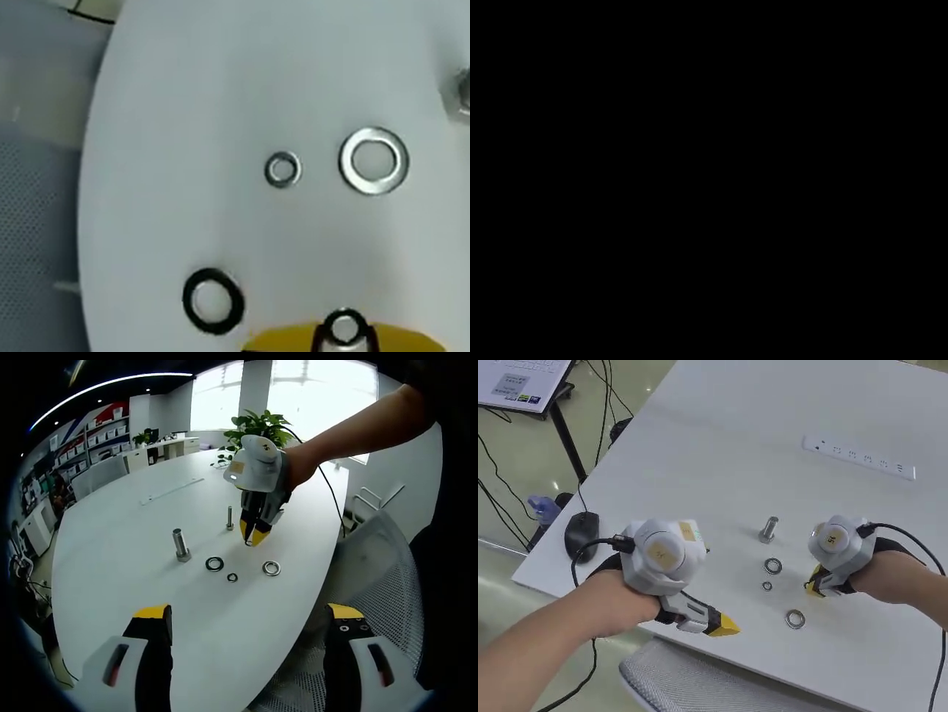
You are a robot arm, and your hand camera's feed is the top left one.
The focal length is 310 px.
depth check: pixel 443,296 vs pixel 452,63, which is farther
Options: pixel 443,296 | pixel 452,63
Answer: pixel 452,63
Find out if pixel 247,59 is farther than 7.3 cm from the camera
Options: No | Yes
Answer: Yes
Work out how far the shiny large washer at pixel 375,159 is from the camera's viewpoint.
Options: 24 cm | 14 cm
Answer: 14 cm
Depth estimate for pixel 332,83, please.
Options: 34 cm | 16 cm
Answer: 16 cm
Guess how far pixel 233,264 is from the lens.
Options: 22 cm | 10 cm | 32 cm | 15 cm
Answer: 15 cm
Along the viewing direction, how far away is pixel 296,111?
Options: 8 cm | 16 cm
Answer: 16 cm
